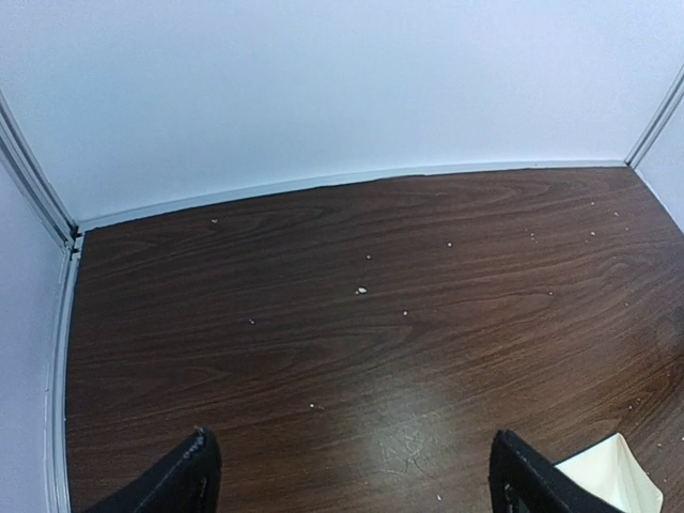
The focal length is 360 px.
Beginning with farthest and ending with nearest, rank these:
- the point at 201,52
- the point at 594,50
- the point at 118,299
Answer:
1. the point at 594,50
2. the point at 118,299
3. the point at 201,52

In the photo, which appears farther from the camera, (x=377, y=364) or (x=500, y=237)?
(x=500, y=237)

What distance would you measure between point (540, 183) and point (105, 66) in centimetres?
66.8

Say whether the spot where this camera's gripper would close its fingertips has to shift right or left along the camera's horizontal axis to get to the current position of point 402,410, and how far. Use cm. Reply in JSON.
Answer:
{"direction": "right", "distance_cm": 4.9}

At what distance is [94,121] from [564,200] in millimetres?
720

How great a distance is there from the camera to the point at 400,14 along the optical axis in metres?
0.35

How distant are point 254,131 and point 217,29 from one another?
146mm

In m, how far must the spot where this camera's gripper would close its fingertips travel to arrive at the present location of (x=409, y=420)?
0.26

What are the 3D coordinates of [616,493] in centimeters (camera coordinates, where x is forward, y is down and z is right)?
(27.7, 25.8, 30.2)

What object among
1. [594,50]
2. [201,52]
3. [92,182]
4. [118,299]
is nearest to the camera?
[201,52]

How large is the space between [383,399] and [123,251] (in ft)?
1.22

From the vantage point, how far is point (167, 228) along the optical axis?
437 millimetres

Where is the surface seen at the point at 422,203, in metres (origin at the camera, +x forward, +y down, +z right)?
(0.497, -0.090, 0.101)

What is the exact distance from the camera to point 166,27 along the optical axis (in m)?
0.29

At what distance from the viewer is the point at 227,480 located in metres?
0.28

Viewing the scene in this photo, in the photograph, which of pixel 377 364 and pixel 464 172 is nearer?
pixel 377 364

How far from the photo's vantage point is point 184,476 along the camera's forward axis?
71 millimetres

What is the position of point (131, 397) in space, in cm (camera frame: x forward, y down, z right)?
(30.9, 13.4, -22.7)

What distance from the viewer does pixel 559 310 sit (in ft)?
1.36

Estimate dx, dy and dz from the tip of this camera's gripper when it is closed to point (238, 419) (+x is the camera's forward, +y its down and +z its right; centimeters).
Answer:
(22.0, 9.3, -10.9)

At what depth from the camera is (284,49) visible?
1.164 ft

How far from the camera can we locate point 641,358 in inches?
14.93

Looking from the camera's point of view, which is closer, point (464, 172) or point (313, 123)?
point (313, 123)

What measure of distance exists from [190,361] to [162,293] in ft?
0.32

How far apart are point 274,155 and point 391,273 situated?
0.743 feet

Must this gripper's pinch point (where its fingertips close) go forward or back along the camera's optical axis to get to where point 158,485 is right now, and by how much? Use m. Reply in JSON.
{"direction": "back", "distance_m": 0.032}

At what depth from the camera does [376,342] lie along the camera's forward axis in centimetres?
37.3
